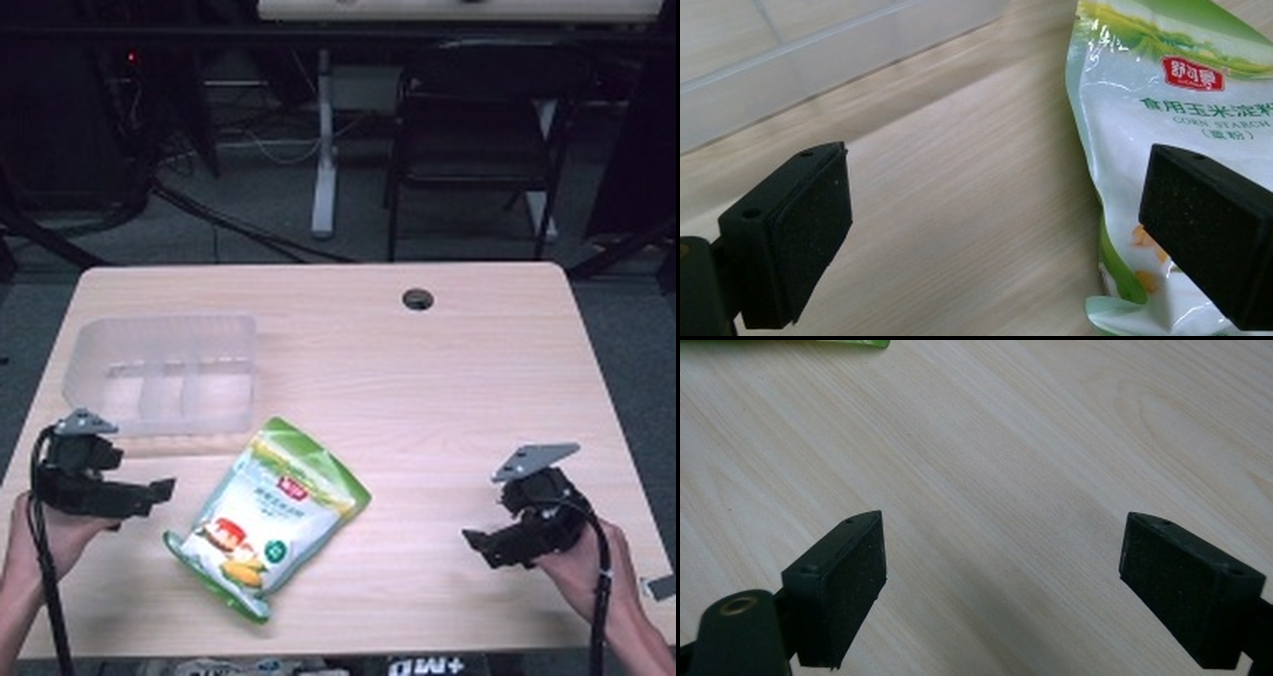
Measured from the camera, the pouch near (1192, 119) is 0.182 m away.
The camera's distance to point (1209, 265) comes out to 0.080 m.
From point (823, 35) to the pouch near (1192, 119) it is 0.177 m.
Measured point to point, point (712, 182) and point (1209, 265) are 0.193 m apart.
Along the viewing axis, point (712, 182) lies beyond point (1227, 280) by 0.088 m.
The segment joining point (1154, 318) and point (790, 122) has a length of 0.190 m.
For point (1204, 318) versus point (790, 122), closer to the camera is point (1204, 318).
